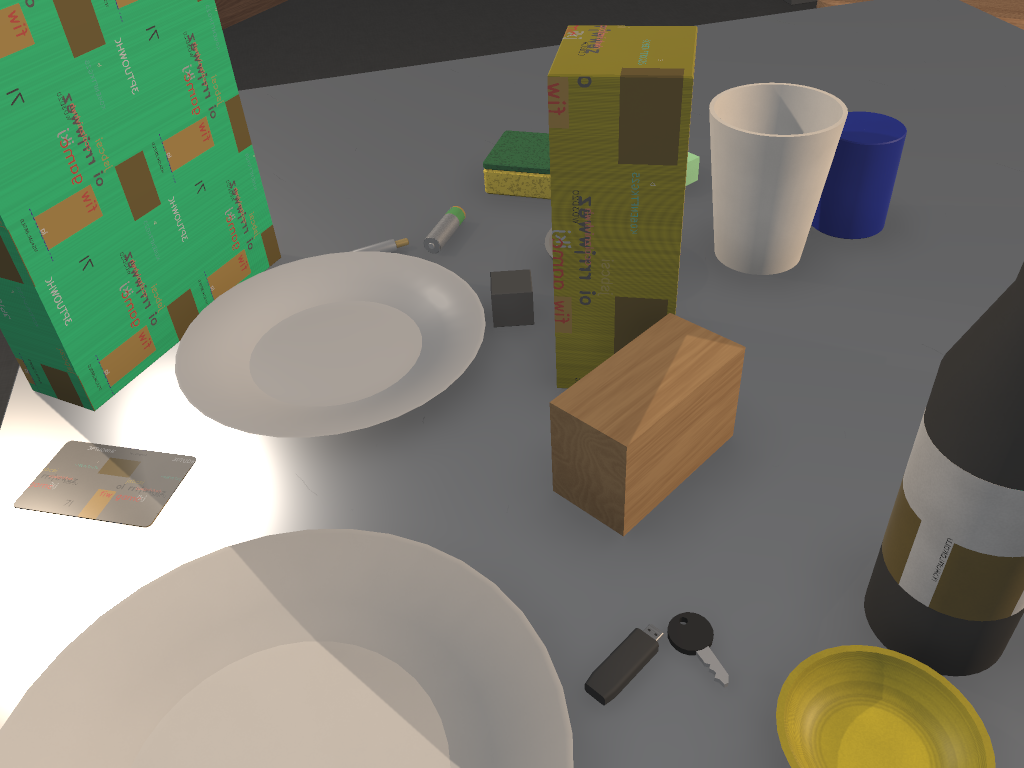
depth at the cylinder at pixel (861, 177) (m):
0.622
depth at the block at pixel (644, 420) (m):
0.422
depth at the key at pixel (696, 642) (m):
0.396
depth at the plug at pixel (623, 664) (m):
0.385
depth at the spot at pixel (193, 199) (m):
0.582
